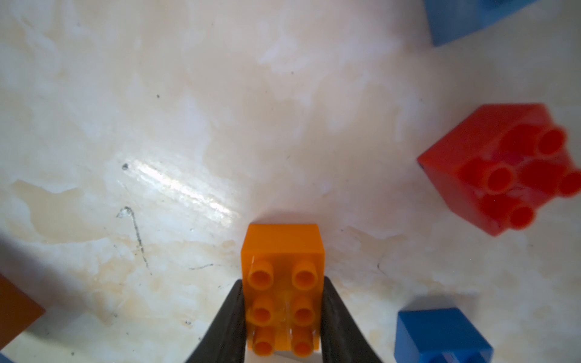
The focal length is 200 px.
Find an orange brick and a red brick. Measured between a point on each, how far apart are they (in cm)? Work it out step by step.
Orange brick: at (283, 248), depth ≈ 7.9 cm
Red brick: at (503, 169), depth ≈ 6.5 cm
Difference across the image ≈ 7.6 cm
Depth difference = 7.9 - 6.5 = 1.4 cm
Distance = √(difference across the image² + depth difference²) = √(7.6² + 1.4²) = 7.7 cm
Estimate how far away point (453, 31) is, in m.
0.065
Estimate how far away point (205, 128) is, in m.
0.083
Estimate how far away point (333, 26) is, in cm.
7.4
